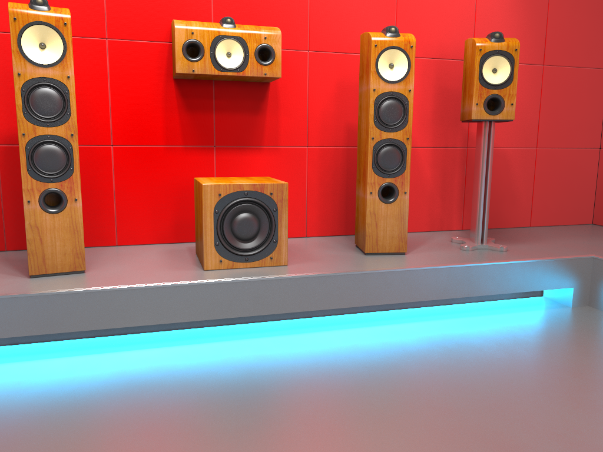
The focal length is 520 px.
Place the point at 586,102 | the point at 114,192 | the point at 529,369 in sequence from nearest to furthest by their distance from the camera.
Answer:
the point at 529,369 → the point at 114,192 → the point at 586,102

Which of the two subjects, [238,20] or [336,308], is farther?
[238,20]

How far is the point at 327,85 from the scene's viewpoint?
2.81 metres

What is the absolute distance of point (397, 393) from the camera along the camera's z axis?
1.65 meters

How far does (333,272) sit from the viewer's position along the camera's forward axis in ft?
7.01

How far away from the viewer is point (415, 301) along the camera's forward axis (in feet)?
7.43

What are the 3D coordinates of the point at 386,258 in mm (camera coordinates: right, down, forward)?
(390, 151, 2413)

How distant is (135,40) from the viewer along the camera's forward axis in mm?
2507

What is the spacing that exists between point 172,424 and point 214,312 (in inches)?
23.4

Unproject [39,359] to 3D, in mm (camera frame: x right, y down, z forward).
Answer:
(-939, 481, 1873)

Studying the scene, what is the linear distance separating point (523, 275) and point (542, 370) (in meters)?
0.67

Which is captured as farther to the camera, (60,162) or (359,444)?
(60,162)

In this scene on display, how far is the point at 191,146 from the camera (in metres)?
2.66

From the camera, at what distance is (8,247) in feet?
8.16

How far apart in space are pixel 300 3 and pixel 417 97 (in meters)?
0.83

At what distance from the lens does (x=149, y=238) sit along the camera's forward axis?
2669mm

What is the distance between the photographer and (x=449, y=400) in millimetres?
1610

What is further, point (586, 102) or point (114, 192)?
point (586, 102)

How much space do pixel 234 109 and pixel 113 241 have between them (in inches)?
35.7

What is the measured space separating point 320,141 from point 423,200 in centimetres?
73

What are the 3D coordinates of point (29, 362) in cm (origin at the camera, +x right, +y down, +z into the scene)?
(-96, 48, 185)

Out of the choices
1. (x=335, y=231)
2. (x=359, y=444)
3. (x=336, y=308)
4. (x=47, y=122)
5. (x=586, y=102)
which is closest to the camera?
(x=359, y=444)

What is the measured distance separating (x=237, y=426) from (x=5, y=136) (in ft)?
5.95
